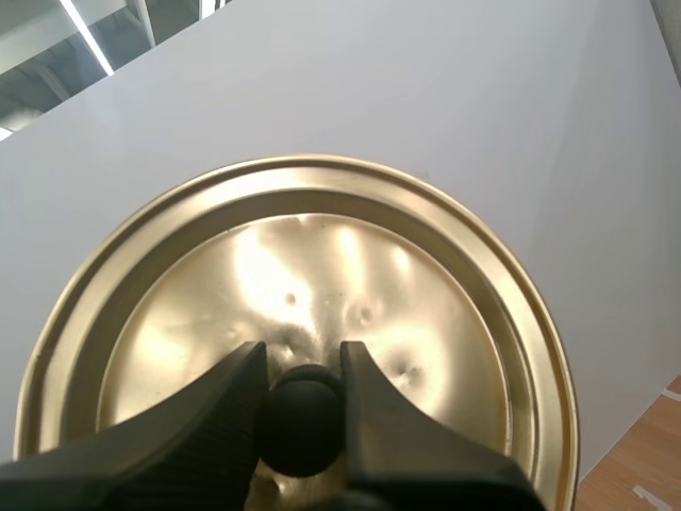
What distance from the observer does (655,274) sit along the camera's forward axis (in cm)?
60.7

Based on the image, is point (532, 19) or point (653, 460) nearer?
point (532, 19)

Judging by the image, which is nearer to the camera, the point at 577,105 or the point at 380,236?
the point at 380,236

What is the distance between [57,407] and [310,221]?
3.88 inches

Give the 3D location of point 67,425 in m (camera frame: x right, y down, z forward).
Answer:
(-0.087, 0.055, 0.128)

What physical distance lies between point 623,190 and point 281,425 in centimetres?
62.4

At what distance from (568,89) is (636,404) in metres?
0.474

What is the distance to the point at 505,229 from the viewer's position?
50.7 cm

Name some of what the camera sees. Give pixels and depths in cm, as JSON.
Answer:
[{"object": "black knob", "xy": [303, 422], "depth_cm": 11.2}]

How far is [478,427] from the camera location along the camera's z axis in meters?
0.139

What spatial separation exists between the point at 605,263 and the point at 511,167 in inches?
8.32

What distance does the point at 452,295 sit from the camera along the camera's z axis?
0.146 metres

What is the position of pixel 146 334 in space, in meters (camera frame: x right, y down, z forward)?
(-0.068, 0.029, 0.141)

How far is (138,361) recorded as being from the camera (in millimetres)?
140

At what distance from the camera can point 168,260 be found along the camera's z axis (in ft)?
0.473

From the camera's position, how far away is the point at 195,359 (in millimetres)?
140

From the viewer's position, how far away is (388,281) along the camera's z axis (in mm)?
146

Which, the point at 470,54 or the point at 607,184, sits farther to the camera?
the point at 607,184
